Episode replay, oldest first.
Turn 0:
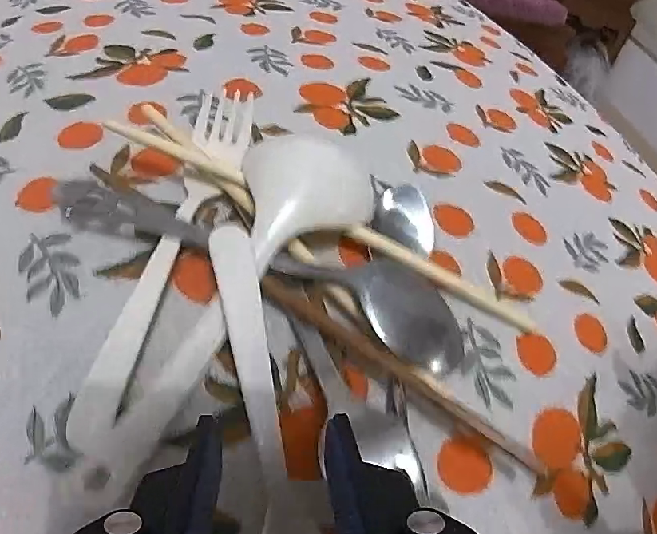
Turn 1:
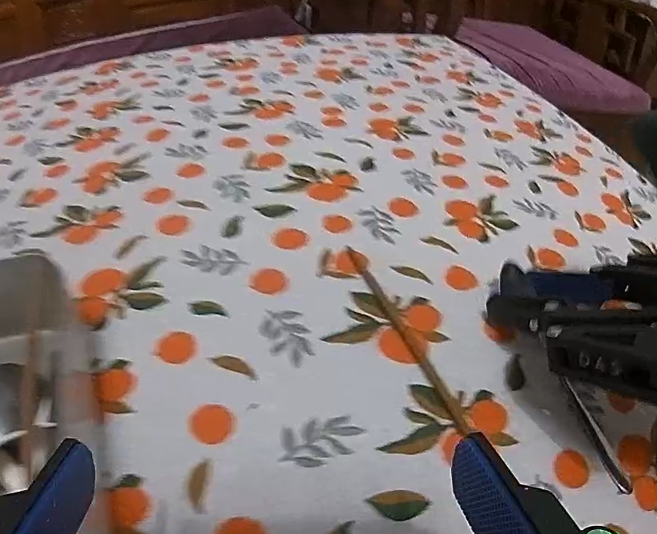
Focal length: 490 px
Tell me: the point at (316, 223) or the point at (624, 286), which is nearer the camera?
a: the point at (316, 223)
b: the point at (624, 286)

b

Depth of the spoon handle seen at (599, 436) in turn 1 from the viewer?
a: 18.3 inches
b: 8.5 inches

b

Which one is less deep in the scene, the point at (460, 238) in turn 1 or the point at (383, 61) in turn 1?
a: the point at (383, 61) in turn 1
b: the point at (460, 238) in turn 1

b

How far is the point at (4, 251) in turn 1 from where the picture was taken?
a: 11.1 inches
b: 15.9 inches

a

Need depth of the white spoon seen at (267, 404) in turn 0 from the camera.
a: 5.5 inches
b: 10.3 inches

a

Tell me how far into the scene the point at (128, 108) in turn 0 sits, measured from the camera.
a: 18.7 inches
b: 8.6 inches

b

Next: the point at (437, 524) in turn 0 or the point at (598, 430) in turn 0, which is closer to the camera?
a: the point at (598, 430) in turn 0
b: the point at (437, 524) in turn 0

b

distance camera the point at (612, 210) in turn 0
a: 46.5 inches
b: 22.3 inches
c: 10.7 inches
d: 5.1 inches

c

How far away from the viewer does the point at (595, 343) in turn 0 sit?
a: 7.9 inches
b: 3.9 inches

a

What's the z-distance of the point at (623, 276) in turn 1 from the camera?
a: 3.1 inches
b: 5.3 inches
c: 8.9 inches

c

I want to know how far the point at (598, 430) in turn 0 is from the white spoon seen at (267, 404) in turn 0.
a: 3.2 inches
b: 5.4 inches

b

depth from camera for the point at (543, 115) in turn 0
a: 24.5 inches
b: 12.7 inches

b

